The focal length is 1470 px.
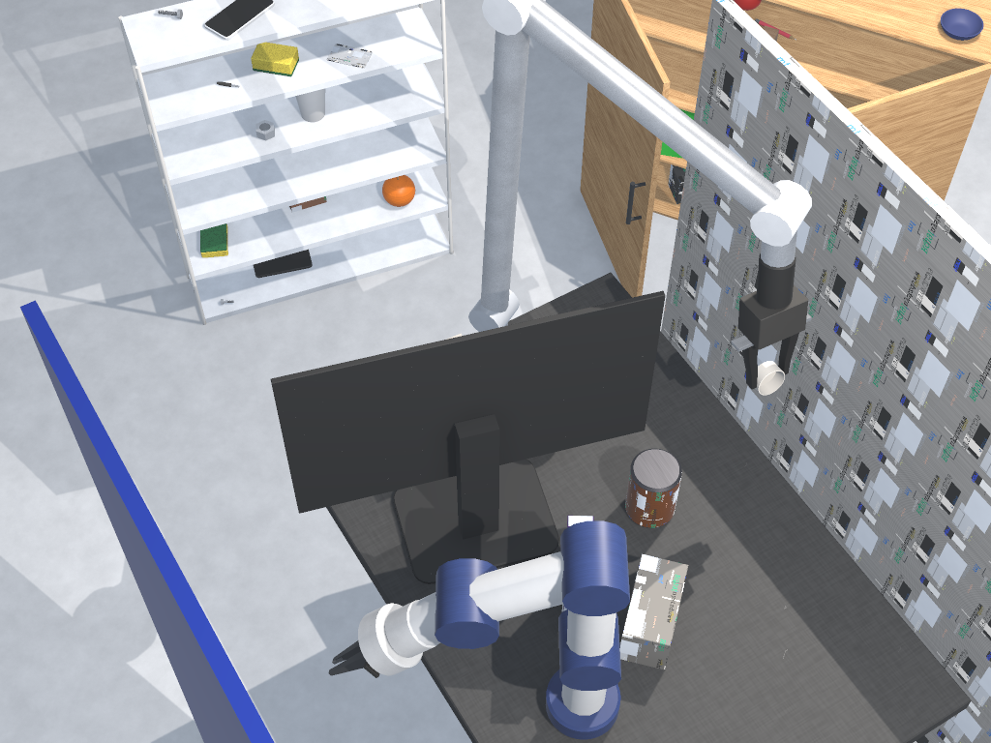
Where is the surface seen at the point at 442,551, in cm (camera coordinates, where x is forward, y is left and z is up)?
(213.8, 7.7, -26.2)

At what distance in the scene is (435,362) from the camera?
182.5 cm

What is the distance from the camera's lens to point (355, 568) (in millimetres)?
3163

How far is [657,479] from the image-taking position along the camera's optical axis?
209.3cm

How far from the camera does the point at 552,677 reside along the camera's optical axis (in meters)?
2.001

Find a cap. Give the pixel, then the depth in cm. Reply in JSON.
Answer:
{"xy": [769, 377], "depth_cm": 202.7}

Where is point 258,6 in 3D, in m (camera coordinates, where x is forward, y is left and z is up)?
(2.970, 0.478, 0.738)

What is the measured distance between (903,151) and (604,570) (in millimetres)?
1753

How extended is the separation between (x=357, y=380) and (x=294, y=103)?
5.297 feet

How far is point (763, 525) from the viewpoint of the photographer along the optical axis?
85.64 inches

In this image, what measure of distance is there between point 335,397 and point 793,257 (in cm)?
59.7

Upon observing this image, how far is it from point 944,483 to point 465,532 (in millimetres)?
691

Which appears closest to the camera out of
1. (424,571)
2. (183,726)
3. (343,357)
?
(424,571)

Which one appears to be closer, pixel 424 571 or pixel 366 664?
pixel 366 664

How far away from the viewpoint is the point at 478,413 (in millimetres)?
1944

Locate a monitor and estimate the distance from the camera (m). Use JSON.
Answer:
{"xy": [470, 427], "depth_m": 1.941}

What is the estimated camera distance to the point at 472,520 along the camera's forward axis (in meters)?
2.112

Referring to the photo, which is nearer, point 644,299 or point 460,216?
point 644,299

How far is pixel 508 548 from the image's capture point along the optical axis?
2141 millimetres
